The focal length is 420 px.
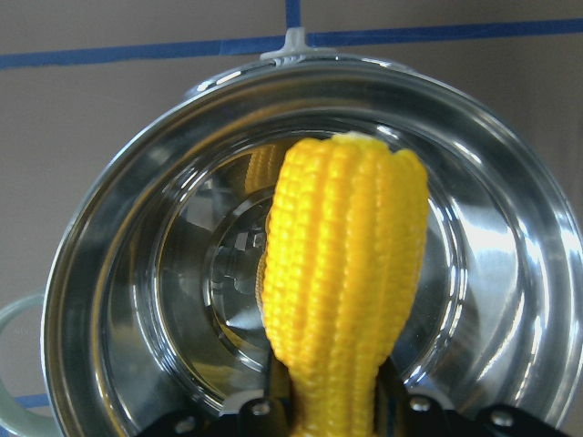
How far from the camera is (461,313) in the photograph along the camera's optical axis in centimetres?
25.7

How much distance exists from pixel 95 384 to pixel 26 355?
0.162 meters

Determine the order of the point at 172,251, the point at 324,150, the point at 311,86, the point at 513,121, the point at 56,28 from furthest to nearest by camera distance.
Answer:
the point at 513,121 → the point at 56,28 → the point at 172,251 → the point at 311,86 → the point at 324,150

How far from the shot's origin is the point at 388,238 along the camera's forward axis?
0.412 feet

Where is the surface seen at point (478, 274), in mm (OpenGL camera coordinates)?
(106, -33, -244)

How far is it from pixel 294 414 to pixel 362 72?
0.131 metres

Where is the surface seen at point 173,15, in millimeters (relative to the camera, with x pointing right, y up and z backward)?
(-81, 135, -279)

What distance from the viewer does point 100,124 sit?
0.937ft

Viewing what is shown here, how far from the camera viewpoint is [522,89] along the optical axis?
12.21 inches

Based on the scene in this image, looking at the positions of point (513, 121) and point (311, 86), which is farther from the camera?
point (513, 121)

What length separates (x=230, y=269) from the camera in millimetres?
276

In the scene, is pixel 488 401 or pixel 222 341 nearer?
pixel 488 401

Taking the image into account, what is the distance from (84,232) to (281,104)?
97 millimetres

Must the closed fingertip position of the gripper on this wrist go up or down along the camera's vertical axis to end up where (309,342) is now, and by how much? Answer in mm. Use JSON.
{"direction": "up", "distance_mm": 21}

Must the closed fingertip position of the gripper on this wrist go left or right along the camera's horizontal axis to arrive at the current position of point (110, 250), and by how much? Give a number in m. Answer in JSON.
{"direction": "left", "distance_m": 0.092}

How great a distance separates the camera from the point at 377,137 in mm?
210

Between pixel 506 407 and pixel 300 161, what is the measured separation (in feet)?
0.287

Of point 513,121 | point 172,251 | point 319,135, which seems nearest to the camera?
point 319,135

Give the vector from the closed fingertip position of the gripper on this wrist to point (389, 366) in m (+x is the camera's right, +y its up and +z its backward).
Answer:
(0.019, 0.010, 0.023)

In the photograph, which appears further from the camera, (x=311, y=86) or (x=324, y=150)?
(x=311, y=86)

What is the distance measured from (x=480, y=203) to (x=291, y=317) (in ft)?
0.459

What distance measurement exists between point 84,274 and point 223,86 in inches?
3.81

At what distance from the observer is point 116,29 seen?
277 millimetres

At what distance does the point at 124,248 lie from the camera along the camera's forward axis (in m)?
0.193

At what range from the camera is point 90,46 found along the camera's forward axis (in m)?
0.277

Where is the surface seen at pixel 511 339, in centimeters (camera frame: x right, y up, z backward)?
(11.4, -6.4, -22.3)

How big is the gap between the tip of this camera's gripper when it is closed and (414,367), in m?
0.133
